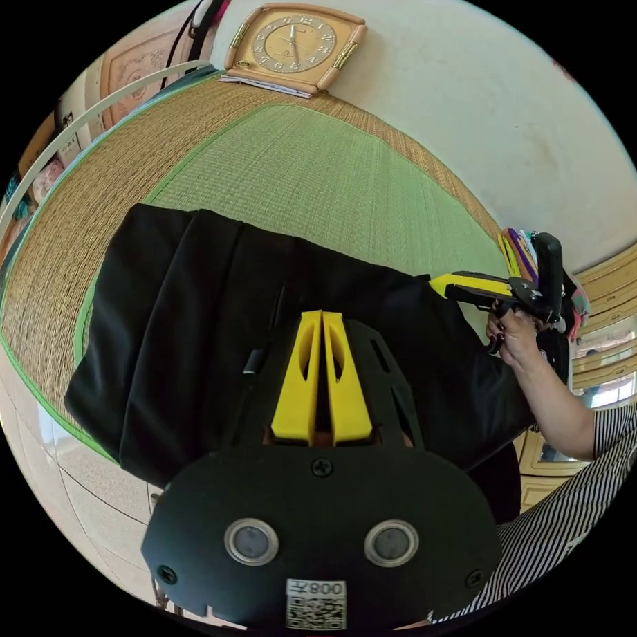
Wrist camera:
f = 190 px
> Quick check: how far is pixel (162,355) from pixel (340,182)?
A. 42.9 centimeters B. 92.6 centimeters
A
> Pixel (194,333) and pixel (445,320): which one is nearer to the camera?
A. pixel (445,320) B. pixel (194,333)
B
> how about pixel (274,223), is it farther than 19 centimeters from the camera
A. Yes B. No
A
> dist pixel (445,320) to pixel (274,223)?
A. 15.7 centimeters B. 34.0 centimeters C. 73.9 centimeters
B
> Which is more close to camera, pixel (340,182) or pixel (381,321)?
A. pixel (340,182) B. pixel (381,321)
B
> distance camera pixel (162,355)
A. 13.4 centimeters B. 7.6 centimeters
A
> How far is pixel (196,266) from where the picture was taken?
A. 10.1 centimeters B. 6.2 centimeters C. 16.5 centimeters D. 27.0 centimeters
C
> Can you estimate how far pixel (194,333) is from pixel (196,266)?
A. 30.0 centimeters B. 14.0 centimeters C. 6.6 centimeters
C
